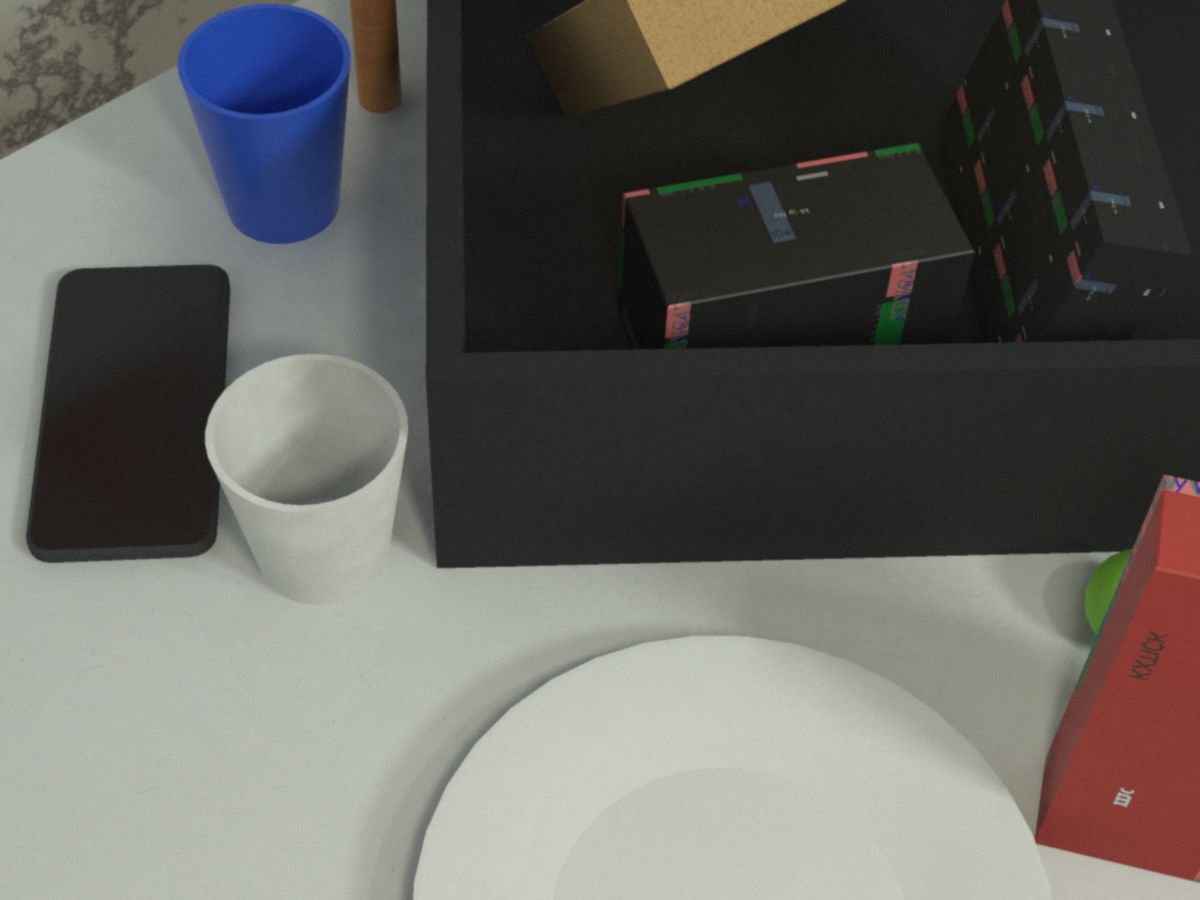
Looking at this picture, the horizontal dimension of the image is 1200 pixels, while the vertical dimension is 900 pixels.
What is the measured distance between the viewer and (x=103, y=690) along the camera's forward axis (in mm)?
781

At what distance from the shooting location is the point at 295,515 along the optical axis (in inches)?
29.18

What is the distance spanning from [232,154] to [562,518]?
227 millimetres

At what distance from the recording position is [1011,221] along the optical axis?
881 mm

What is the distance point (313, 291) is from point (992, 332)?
30.4cm

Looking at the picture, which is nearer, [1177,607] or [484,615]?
[1177,607]

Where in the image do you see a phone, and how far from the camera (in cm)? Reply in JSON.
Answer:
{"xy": [130, 415], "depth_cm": 85.4}

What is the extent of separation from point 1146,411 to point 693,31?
0.732 feet

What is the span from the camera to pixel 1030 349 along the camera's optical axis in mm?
744

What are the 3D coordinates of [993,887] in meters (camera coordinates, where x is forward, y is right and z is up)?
(0.726, 0.142, -0.158)

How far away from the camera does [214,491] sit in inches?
32.75

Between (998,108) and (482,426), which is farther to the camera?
(998,108)

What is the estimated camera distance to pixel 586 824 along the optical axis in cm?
74.8

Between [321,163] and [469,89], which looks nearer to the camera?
[321,163]

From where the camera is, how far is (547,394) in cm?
73.6

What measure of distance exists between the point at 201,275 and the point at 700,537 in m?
0.263

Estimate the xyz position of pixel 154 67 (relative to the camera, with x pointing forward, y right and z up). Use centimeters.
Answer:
(125.5, -27.7, 23.8)

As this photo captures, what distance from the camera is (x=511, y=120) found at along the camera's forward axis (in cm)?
97.9
